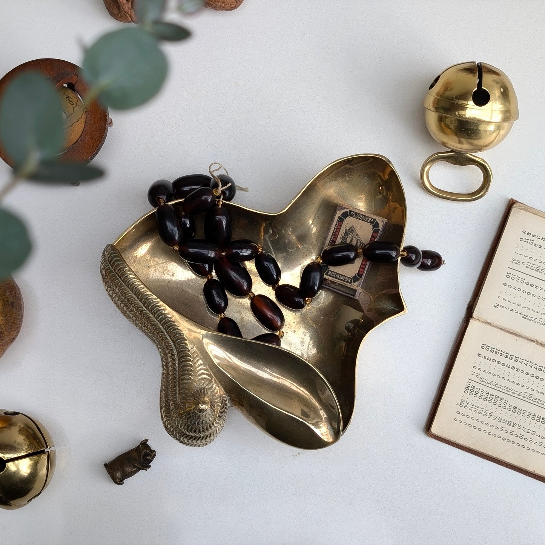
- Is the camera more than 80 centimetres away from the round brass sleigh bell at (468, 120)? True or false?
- false
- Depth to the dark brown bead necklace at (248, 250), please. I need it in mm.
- 480 millimetres
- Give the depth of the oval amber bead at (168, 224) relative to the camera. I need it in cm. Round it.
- 47 centimetres
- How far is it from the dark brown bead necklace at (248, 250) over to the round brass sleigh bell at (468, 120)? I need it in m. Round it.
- 0.16 metres
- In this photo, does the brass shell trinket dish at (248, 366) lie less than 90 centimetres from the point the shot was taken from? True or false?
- true
